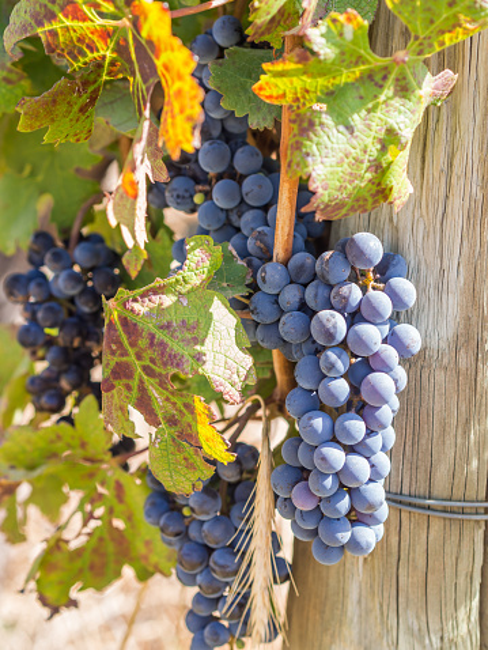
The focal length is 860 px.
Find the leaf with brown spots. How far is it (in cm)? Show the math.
Location: (167, 351)
Edge pixels: (170, 487), (189, 240)
Size in pixels = √((189 - 170)² + (487 - 240)²) = 248 px
Actual size ≈ 9.9 cm
Distance from the camera = focal length × actual size / size in pixels = 860 × 9.9 / 248 = 34.3 cm
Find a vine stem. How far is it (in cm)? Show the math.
Location: (284, 229)
Edge pixels: (282, 403), (290, 36)
Size in pixels = √((290 - 282)² + (403 - 36)²) = 367 px
Actual size ≈ 15.3 cm
Distance from the camera = focal length × actual size / size in pixels = 860 × 15.3 / 367 = 35.9 cm
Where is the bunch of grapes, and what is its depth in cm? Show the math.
Location: (337, 385)
Edge pixels: (335, 562), (340, 241)
Size in pixels = √((340 - 335)² + (562 - 241)²) = 321 px
Actual size ≈ 13.0 cm
Distance from the camera = focal length × actual size / size in pixels = 860 × 13.0 / 321 = 34.8 cm
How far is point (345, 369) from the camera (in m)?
0.346
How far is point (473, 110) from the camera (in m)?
0.359
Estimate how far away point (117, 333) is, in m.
0.350
